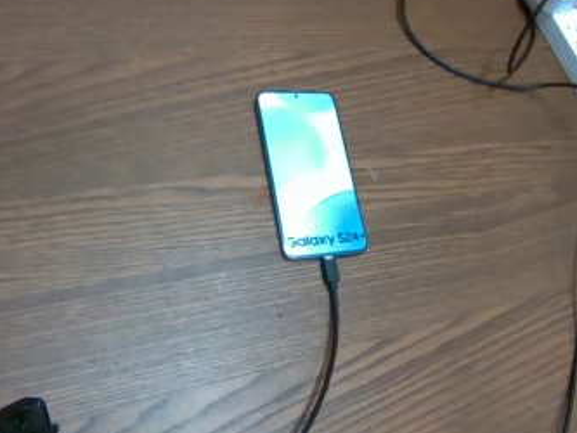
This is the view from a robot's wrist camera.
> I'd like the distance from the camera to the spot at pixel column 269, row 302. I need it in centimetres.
44.3
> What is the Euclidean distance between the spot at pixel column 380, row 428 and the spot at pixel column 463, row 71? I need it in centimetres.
38.3
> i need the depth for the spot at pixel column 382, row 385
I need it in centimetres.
44.1
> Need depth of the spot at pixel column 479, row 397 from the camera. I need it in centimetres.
45.9
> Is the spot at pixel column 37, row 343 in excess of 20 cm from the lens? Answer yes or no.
yes
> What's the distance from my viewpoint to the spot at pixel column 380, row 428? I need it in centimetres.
42.7
